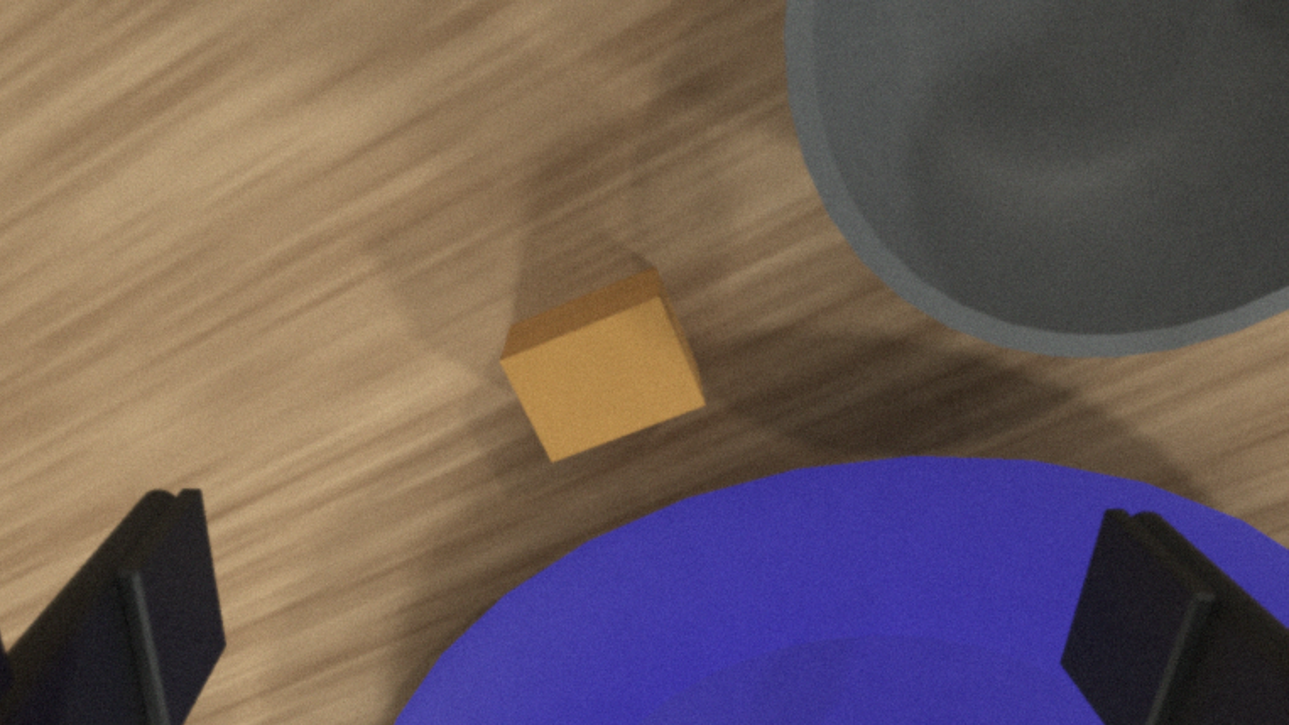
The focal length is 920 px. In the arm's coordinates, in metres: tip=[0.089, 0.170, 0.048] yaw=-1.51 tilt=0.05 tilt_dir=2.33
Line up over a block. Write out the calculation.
Block: at (602, 365)
Going straight down, the gripper lands at: (640, 415)
Gap right in the picture ≈ -0.006 m
Gap up in the picture ≈ 0.014 m
Picture right, in the arm's axes = (cos(yaw), sin(yaw)) = (cos(-1.51), sin(-1.51)) = (0.061, -0.998)
Picture up, in the arm's axes = (-sin(yaw), cos(yaw)) = (0.998, 0.061)
Move = gap right × picture right + gap up × picture up = -0.006 × (0.061, -0.998) + 0.014 × (0.998, 0.061) = (0.014, 0.007) m
Goal = tip + move = (0.089, 0.170) + (0.014, 0.007) = (0.103, 0.177) m
Length of the move = √(0.014² + 0.007²) = 0.016 m
Lined up before the move (within 0.02 m)? 0.016 < 0.02, so yes
